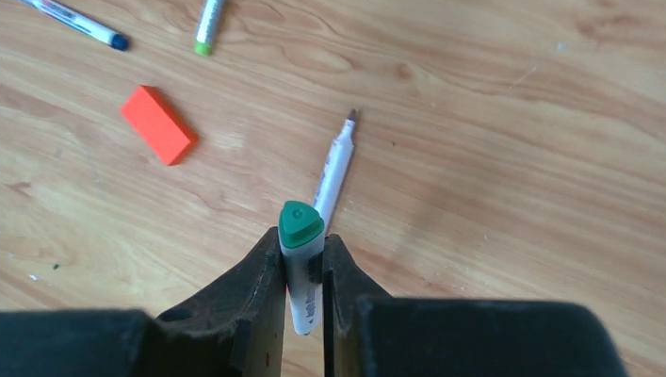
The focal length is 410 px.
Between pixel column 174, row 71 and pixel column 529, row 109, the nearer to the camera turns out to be pixel column 529, row 109.
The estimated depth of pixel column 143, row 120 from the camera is 25.8 centimetres.
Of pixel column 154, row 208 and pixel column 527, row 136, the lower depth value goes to pixel column 527, row 136.
